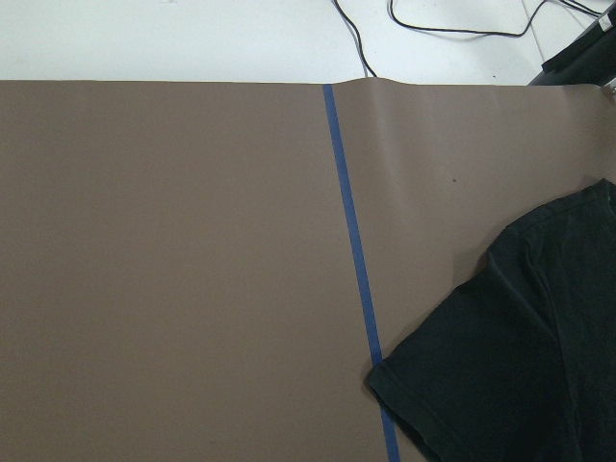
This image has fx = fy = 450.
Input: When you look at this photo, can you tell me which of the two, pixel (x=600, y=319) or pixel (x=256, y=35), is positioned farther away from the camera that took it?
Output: pixel (x=256, y=35)
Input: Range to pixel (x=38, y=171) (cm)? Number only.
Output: 37.7
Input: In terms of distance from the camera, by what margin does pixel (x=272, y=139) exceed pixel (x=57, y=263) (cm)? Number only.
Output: 7.7
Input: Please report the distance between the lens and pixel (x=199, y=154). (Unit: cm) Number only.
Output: 41.4
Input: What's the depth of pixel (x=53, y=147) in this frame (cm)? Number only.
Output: 38.6
